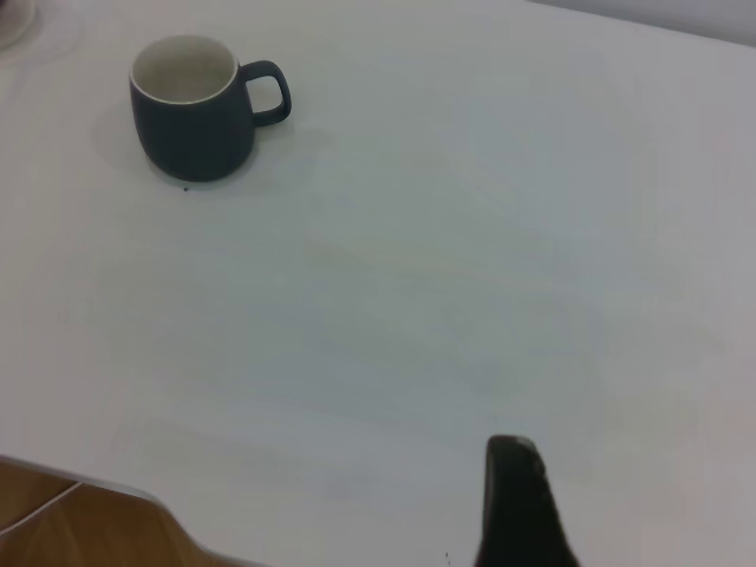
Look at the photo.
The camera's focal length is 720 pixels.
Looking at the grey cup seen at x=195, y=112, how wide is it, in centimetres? 13.1 centimetres
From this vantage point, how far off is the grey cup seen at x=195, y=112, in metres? 0.530 metres
